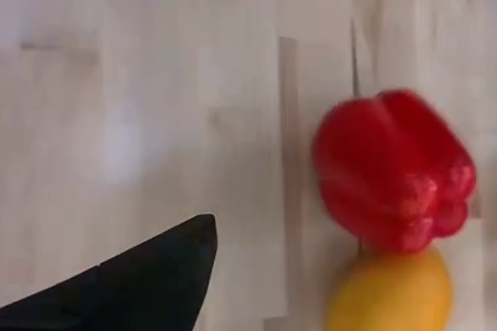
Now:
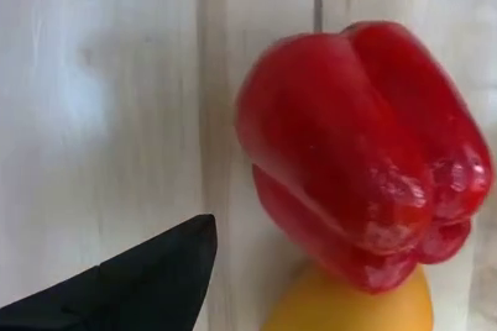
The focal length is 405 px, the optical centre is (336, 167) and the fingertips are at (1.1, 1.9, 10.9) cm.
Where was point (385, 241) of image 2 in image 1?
[413, 210]
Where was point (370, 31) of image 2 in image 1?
[392, 94]
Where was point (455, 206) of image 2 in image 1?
[455, 192]
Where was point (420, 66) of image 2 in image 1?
[425, 112]
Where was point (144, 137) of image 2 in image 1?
[247, 173]
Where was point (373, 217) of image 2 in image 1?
[405, 198]
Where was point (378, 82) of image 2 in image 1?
[400, 123]
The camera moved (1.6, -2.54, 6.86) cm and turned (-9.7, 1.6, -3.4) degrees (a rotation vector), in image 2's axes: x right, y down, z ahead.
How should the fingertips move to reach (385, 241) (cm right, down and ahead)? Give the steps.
Same point in image 1: (413, 210)
Lens distortion: small
Corrected for the turn = (413, 210) rotated by (9.7, -1.6, 3.4) degrees = (400, 145)
Shift in y = 145 - 241 = -96 px
Pixels from centre = 145 - 167 = -22 px
Depth = (focal length * move down - pixels from centre * move ahead) / shift = (405 * (-2.54) - (-22) * 6.86) / (-96) = (-1028.7 - (-150.92)) / (-96) = -877.78 / (-96) = 9.1 cm
Right of the camera = (x - centre x) * depth / focal length = (385 - 336) * 9.1 / 405 = 1.1 cm
Down from the camera = (y - centre y) * depth / focal length = (241 - 167) * 9.1 / 405 = 1.7 cm
From the fingertips = (right, down, depth) - fingertips = (1.1, 1.7, 9.1) - (1.1, 1.9, 10.9) = (0.0, -0.2, -1.8) cm
Would the fingertips close on that exact spot? yes
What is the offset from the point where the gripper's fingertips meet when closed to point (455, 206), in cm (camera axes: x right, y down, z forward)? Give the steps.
Same point in image 1: (455, 192)
Lens distortion: small
Corrected for the turn = (455, 192) rotated by (9.7, -1.6, 3.4) degrees = (443, 130)
Shift in y = 130 - 206 = -76 px
Pixels from centre = 130 - 167 = -37 px
Depth = (focal length * move down - pixels from centre * move ahead) / shift = (405 * (-2.54) - (-37) * 6.86) / (-76) = (-1028.7 - (-253.82)) / (-76) = -774.88 / (-76) = 10.2 cm
Right of the camera = (x - centre x) * depth / focal length = (455 - 336) * 10.2 / 405 = 3.0 cm
Down from the camera = (y - centre y) * depth / focal length = (206 - 167) * 10.2 / 405 = 1.0 cm
From the fingertips = (right, down, depth) - fingertips = (3.0, 1.0, 10.2) - (1.1, 1.9, 10.9) = (1.9, -0.9, -0.7) cm
Would the fingertips close on that exact spot? maybe
